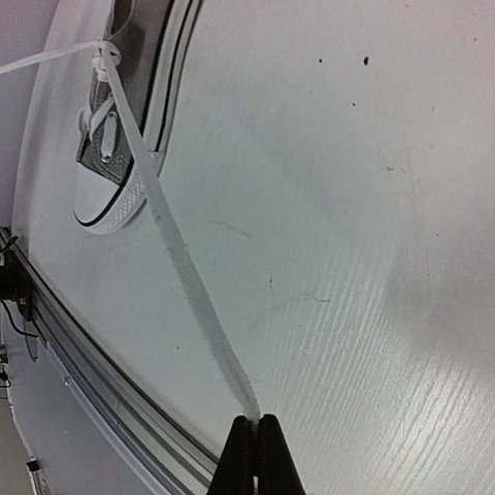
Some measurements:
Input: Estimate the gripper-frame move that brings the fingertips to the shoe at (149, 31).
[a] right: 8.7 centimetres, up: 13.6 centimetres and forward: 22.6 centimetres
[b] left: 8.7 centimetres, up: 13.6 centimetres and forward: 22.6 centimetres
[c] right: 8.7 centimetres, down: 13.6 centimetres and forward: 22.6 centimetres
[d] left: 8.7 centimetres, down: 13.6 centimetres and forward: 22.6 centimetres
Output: [b] left: 8.7 centimetres, up: 13.6 centimetres and forward: 22.6 centimetres
